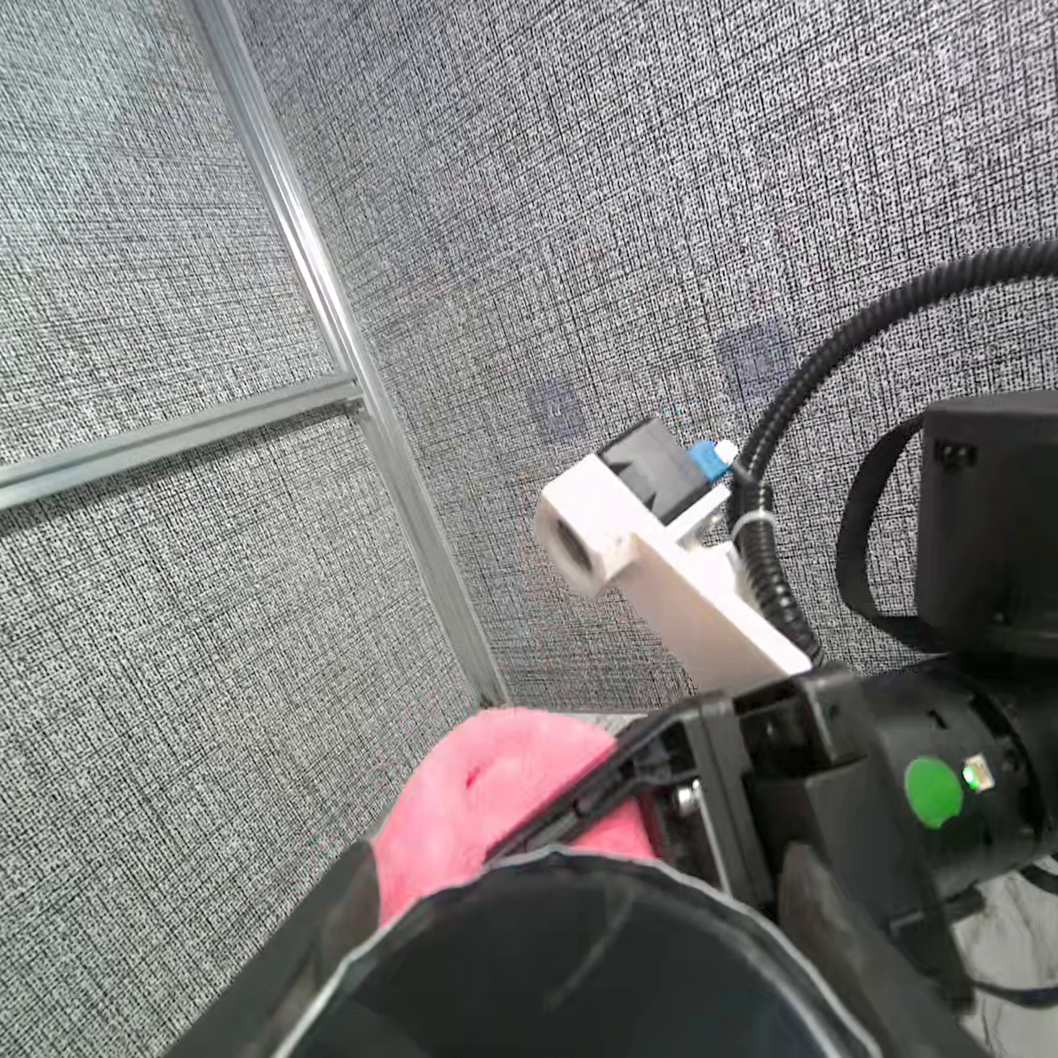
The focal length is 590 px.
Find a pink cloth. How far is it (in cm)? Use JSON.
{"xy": [497, 767], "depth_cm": 15.6}
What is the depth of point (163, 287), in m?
0.63
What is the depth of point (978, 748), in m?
0.16
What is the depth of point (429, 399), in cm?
77.0
